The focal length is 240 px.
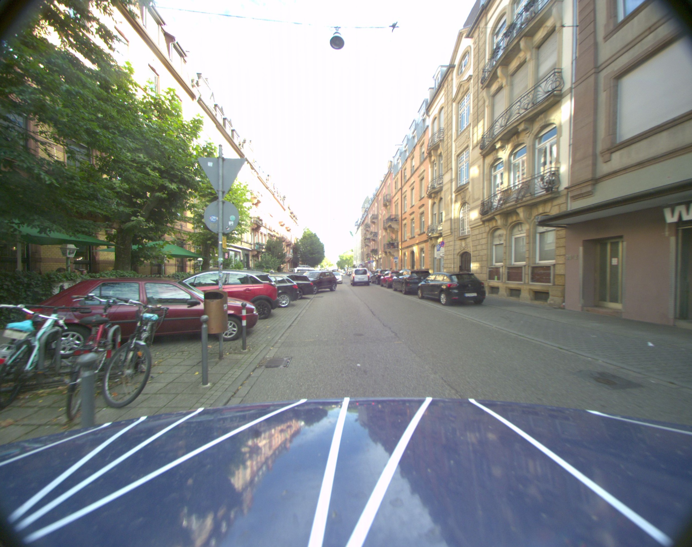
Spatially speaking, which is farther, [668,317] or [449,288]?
[449,288]

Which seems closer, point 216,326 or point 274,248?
point 216,326

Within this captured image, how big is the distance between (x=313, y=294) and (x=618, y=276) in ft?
40.3

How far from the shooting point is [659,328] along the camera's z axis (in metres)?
6.10

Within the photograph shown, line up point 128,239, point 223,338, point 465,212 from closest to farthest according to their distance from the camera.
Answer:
point 223,338 → point 128,239 → point 465,212

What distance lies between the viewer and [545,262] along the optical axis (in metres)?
10.1

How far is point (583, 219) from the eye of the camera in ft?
22.9

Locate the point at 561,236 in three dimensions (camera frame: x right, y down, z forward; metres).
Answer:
(7.84, -1.46, 8.92)

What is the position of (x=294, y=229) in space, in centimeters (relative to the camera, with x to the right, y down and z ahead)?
(-1512, -1313, 6884)

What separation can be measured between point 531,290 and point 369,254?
4974 centimetres

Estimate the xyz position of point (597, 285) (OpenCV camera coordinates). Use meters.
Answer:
(8.20, 0.31, 7.96)

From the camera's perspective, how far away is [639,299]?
6.51 meters

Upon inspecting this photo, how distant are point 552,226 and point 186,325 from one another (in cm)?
1101

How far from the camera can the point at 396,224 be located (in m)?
30.9

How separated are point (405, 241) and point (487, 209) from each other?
1567cm

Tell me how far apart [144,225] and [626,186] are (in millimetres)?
16980

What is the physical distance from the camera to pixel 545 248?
32.9 feet

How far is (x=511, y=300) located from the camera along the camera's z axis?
37.1 feet

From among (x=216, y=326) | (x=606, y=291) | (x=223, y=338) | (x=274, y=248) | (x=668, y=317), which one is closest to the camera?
(x=216, y=326)

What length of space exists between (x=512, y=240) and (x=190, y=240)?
19505 mm

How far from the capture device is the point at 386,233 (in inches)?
1532

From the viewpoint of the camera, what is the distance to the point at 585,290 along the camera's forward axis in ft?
26.3

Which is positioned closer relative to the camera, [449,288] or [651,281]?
[651,281]
